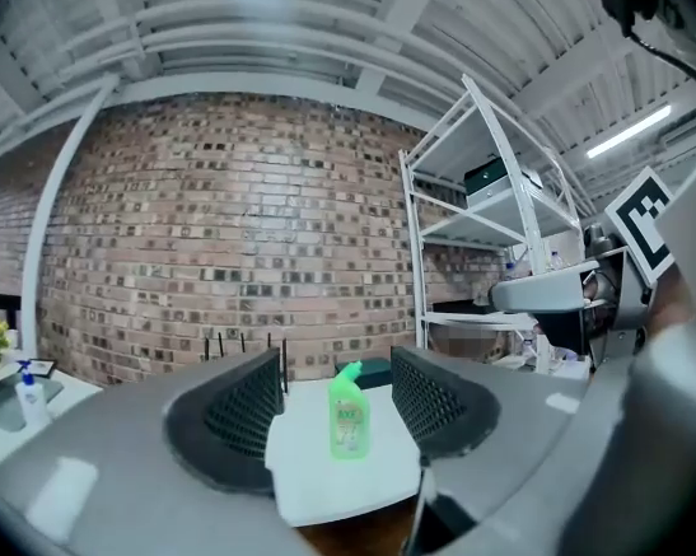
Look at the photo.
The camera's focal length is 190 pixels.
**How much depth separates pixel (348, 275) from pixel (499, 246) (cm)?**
36.1cm.

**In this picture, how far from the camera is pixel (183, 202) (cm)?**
65.1cm.

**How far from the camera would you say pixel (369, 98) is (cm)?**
105.8cm.

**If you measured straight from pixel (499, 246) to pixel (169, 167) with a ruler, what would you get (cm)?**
212.4cm.

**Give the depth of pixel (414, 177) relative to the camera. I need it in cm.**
106.0cm.

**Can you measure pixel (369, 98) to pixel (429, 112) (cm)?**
63.8cm.

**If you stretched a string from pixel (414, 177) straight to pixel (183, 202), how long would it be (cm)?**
125.2cm.

